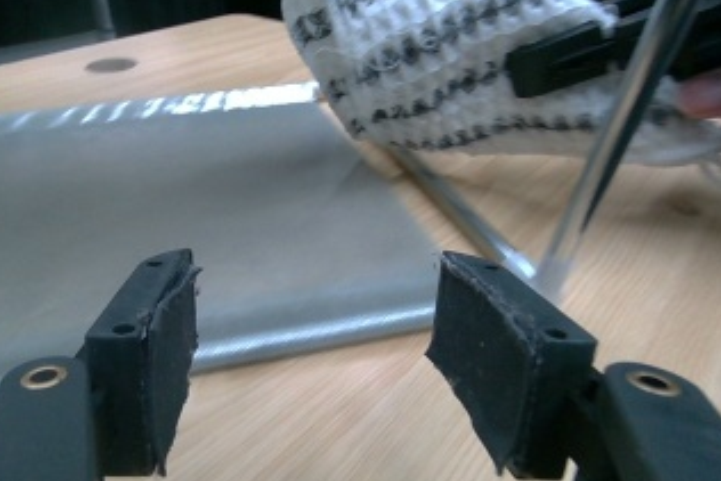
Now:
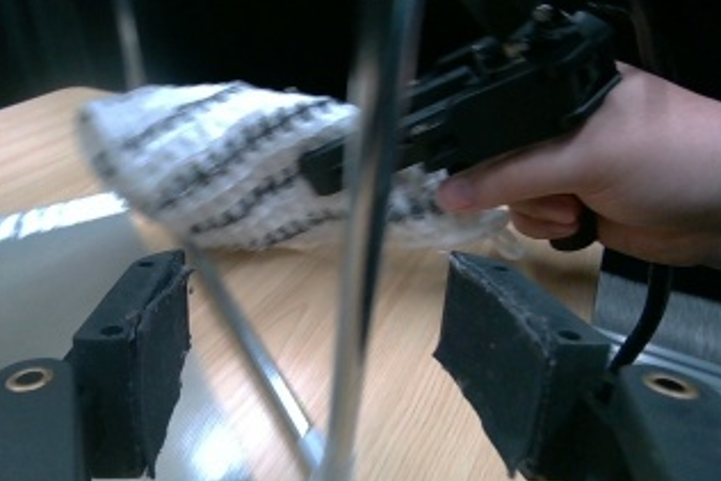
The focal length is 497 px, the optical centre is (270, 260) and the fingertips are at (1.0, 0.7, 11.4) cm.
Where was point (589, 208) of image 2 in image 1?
out of view
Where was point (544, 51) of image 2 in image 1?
out of view
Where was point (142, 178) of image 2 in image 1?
[355, 42]
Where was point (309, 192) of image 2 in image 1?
[507, 92]
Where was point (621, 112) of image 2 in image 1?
out of view
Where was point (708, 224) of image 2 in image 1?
out of view
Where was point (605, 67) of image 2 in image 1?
out of view
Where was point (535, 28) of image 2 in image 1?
out of view
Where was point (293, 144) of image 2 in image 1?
[513, 32]
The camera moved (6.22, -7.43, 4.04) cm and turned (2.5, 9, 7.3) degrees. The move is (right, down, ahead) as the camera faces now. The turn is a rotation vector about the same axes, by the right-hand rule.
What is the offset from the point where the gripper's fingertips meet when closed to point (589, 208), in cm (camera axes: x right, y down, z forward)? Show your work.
Match in image 1: out of view, so can't triangulate
Estimated depth ≈ 23.3 cm
Right of the camera ≈ 15.1 cm
Down from the camera ≈ -2.5 cm
From the fingertips = (right, down, depth) - fingertips = (15.1, -2.5, 23.3) - (1.0, 0.7, 11.4) = (14.1, -3.2, 11.9) cm
Is that point where the fingertips would close? no
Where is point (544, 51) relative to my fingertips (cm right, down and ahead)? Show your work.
Match in image 1: out of view, so can't triangulate
Estimated depth ≈ 19.3 cm
Right of the camera ≈ 10.8 cm
Down from the camera ≈ -8.2 cm
From the fingertips = (right, down, depth) - fingertips = (10.8, -8.2, 19.3) - (1.0, 0.7, 11.4) = (9.8, -8.9, 7.9) cm
Is that point where the fingertips would close? no
